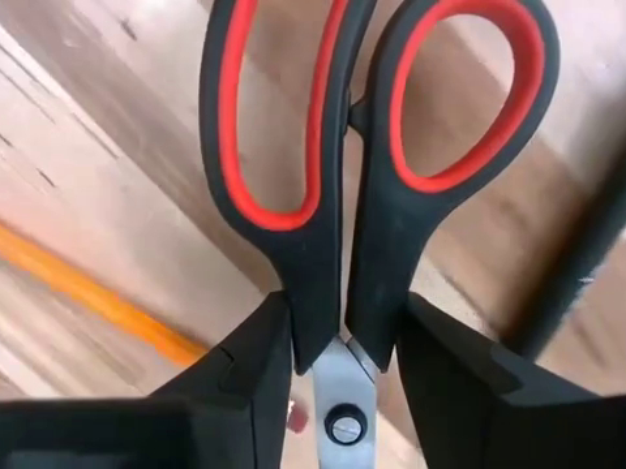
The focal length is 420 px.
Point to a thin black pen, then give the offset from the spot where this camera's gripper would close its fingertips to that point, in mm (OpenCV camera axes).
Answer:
(614, 207), offset (69, -26, 1)

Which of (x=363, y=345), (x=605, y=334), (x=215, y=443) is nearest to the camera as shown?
(x=215, y=443)

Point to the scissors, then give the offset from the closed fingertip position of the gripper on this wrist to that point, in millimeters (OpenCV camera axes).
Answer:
[367, 170], offset (1, -32, -24)

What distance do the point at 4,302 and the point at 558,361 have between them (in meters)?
0.174

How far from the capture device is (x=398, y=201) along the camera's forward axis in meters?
0.086

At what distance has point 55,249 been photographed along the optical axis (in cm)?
12.7

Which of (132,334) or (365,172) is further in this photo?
(132,334)

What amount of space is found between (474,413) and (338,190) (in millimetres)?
46

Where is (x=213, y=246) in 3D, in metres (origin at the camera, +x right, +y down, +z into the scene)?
(-0.029, 0.004, 0.125)

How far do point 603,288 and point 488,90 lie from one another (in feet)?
0.218

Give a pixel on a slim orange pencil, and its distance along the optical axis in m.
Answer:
[39, 266], 0.127 m

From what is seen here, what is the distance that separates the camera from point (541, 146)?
0.114 m

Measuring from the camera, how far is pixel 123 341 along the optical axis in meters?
0.134

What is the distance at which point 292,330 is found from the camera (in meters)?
0.096

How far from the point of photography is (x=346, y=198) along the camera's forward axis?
0.116 metres

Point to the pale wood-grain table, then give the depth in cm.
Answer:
[39,117], 11.8 cm

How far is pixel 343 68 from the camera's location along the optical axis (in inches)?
3.11

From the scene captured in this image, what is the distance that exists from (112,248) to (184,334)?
34mm

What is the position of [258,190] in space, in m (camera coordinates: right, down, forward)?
(-0.015, -0.012, 0.120)

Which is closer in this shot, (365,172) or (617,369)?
(365,172)

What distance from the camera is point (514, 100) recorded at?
8.4 centimetres
